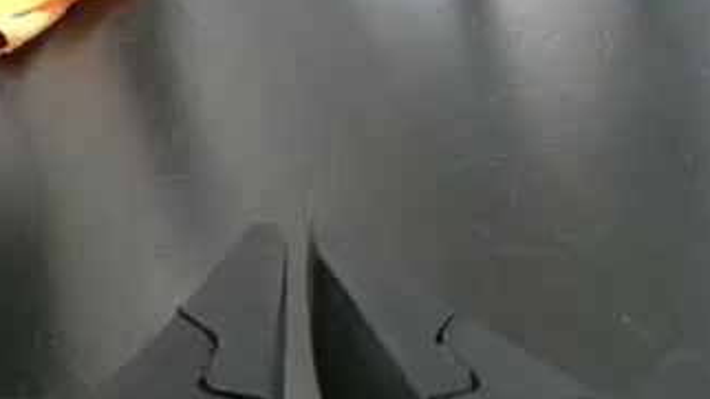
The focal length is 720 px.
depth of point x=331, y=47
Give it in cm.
40.4 cm
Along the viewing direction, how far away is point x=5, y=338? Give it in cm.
26.4 cm
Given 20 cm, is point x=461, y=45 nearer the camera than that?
no
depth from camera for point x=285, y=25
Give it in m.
0.430 m
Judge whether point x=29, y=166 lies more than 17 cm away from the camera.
yes
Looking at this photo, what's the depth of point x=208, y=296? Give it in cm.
7.8 cm
